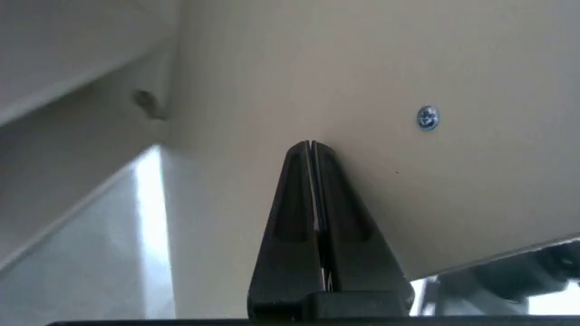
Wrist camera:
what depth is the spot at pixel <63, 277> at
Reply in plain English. In camera coordinates, the spot at pixel <63, 277> has a depth of 55.3cm.
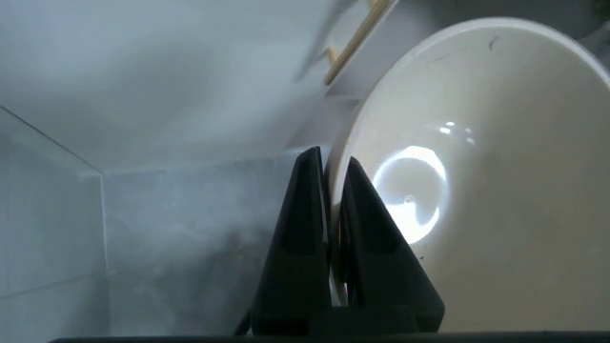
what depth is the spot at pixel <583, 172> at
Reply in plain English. In camera coordinates, the spot at pixel <583, 172> has a depth of 14.5cm.
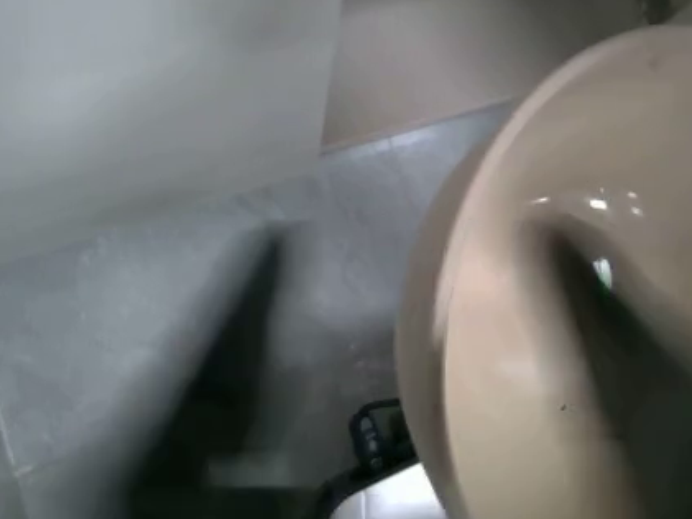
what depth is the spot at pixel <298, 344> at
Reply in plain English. In camera coordinates, the spot at pixel <298, 344> has a depth of 68.0cm.
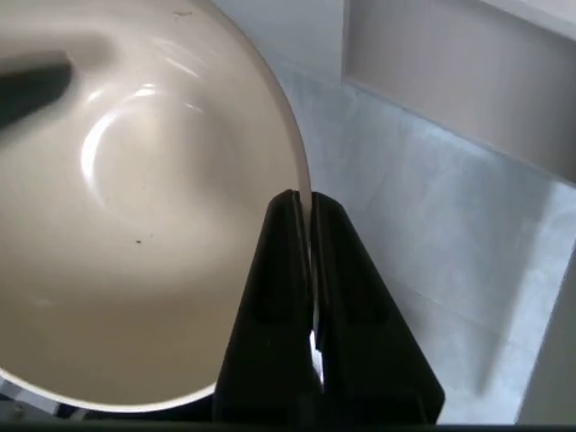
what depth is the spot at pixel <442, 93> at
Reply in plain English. In camera coordinates, the spot at pixel <442, 93> has a depth of 55.4cm.
